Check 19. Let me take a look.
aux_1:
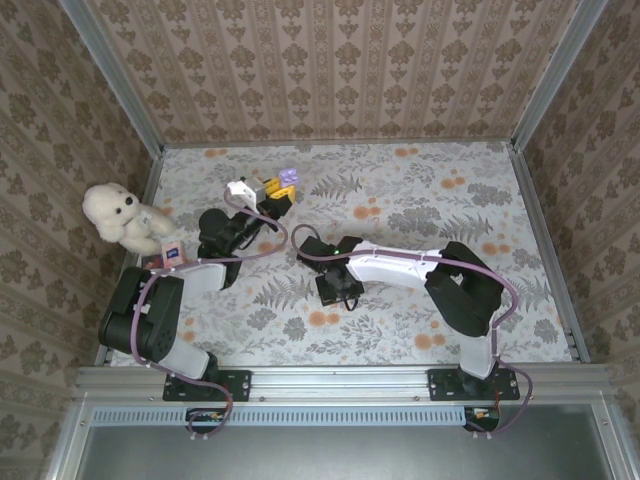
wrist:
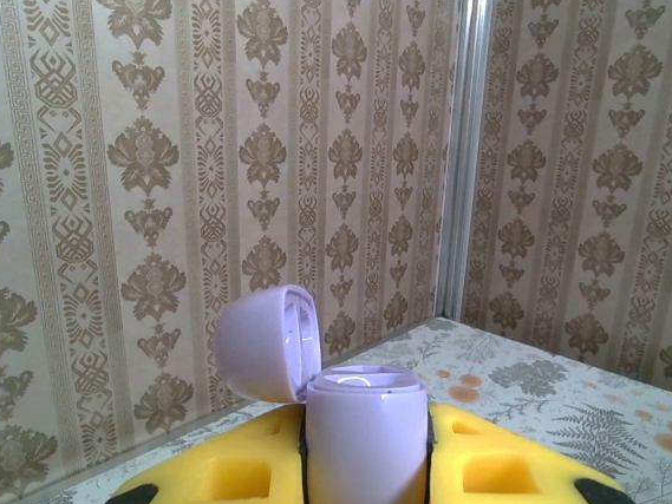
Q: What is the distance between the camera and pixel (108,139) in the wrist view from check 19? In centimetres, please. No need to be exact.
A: 43cm
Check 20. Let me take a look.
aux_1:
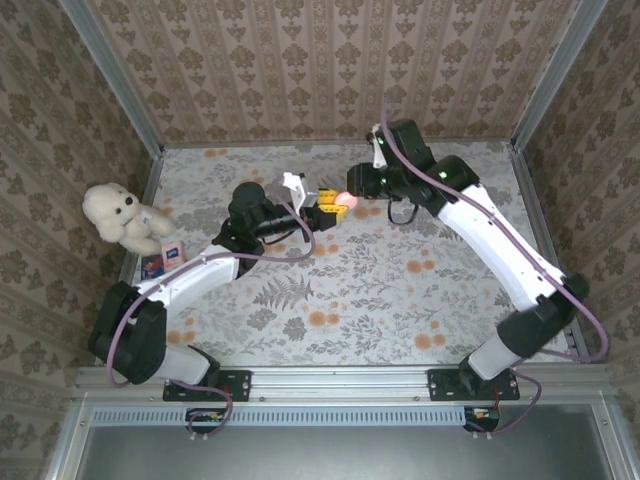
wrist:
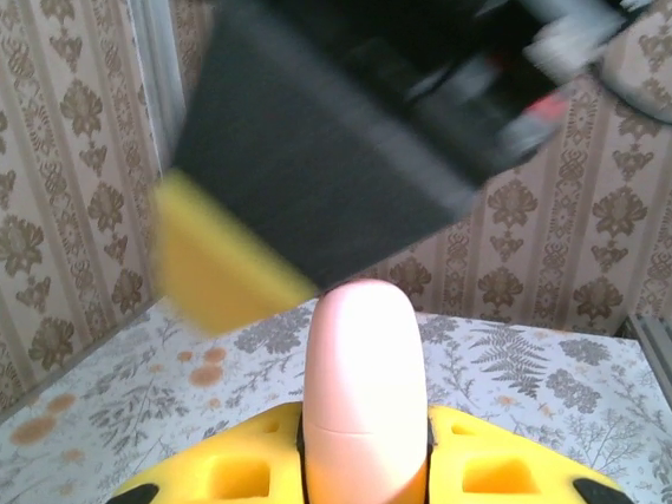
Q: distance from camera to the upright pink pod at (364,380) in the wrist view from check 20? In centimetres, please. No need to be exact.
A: 7cm
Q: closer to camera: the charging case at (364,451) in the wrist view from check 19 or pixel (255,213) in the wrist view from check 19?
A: the charging case at (364,451) in the wrist view from check 19
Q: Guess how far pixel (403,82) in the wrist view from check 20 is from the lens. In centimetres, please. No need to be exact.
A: 8cm
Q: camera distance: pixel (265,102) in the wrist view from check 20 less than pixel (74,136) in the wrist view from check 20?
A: yep
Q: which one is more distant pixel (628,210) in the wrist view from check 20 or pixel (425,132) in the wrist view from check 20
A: pixel (628,210) in the wrist view from check 20
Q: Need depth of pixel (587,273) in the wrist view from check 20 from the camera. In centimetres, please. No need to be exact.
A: 65cm
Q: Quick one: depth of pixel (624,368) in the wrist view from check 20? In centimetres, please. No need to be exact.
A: 55cm
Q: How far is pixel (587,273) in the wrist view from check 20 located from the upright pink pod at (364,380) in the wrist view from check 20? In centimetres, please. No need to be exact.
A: 69cm
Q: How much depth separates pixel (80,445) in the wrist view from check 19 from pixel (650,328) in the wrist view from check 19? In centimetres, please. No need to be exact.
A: 20cm
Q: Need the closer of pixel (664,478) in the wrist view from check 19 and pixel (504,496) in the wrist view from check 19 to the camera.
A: pixel (504,496) in the wrist view from check 19
